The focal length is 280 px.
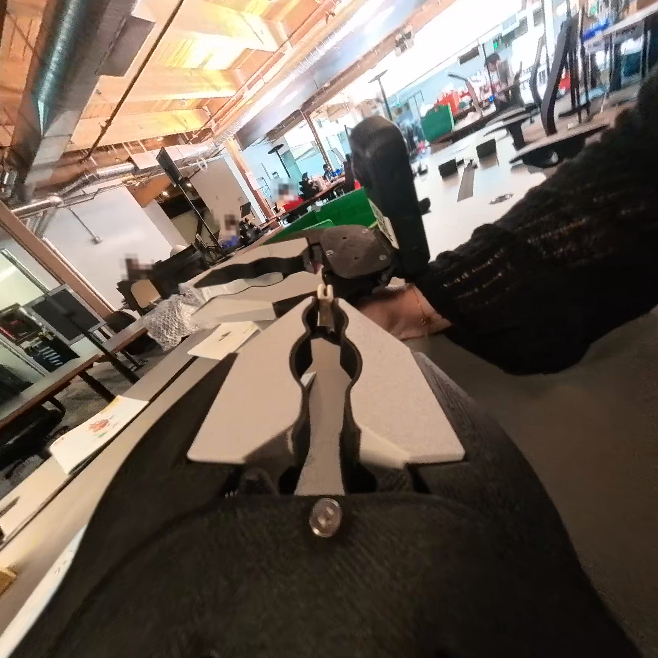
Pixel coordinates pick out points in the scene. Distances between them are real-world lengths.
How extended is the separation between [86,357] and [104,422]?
1.982 meters

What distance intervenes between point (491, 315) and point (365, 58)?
6.866 metres

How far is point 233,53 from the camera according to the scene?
16.084 feet

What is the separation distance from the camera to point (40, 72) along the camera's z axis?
2.395 metres

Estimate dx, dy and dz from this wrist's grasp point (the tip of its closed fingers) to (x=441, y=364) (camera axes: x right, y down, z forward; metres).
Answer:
(0.091, 0.044, 0.072)

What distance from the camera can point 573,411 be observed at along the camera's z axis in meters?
0.151

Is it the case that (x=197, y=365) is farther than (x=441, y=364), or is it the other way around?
(x=197, y=365)

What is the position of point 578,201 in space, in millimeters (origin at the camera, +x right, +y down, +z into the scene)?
(166, -85, 184)

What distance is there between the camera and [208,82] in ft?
16.303

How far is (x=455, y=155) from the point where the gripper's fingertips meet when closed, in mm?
2130

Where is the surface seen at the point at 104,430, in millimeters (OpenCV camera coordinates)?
(-363, 164, 446)

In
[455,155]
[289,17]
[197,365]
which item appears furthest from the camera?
[289,17]

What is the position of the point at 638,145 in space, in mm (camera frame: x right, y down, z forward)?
(193, -115, 172)

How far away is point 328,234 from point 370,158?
84 mm

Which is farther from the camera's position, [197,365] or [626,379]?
[197,365]

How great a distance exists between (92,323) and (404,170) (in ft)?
7.207

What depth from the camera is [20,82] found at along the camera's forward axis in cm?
285.8

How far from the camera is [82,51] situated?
2.221 m

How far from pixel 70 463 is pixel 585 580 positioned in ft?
1.850

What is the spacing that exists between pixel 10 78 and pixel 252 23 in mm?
3411

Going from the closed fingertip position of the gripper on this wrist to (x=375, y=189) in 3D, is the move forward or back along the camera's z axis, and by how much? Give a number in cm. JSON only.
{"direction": "forward", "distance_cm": 2.4}

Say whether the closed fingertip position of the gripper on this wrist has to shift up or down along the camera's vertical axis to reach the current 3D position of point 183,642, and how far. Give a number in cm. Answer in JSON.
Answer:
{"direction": "down", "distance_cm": 5.8}

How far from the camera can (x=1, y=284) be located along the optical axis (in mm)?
4413

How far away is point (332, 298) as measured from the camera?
0.143 meters

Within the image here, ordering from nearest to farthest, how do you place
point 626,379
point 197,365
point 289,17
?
1. point 626,379
2. point 197,365
3. point 289,17

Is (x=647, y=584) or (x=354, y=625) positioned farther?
(x=647, y=584)

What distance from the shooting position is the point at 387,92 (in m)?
4.988
